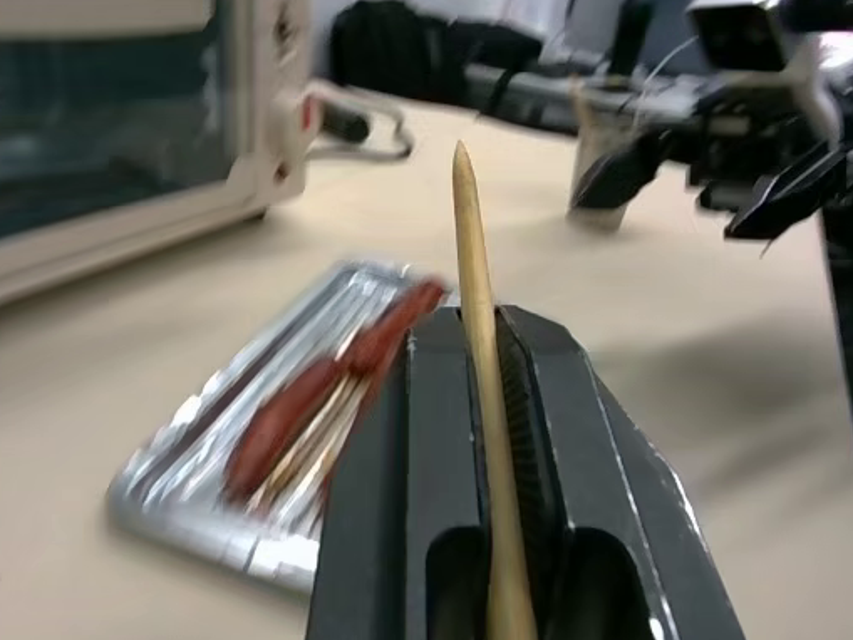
Dragging the sausage to the left in the image: toward the centre or away from the centre? Answer: away from the centre
If the sausage were knocked straight sideways toward the farther of the photo's left and right edges, which edge would it head for, left or right? Answer: right
